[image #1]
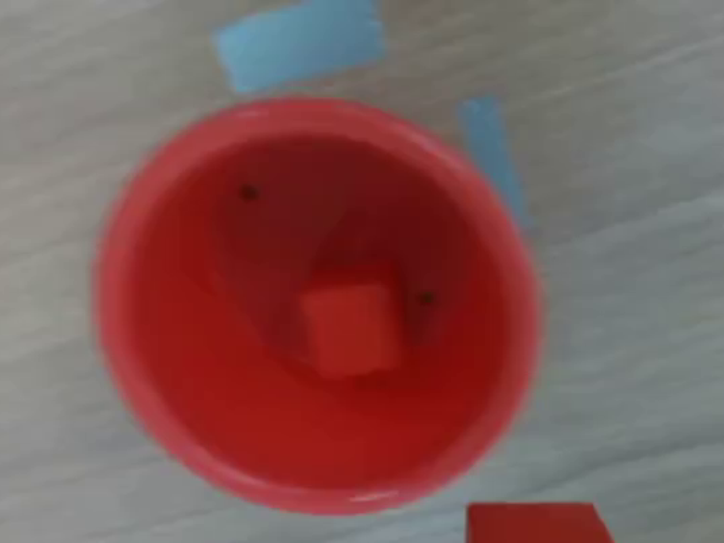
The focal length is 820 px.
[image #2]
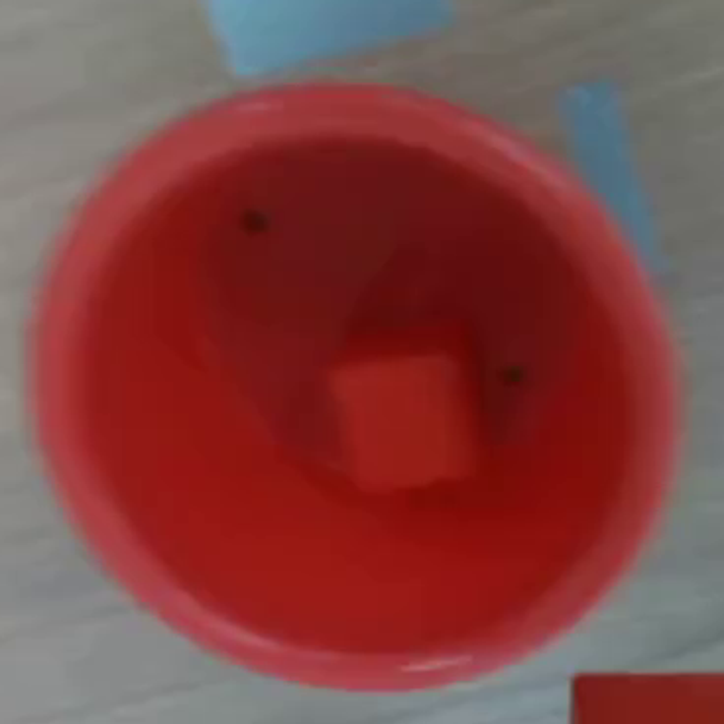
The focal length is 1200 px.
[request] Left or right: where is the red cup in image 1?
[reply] left
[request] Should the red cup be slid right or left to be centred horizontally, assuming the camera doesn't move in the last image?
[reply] right
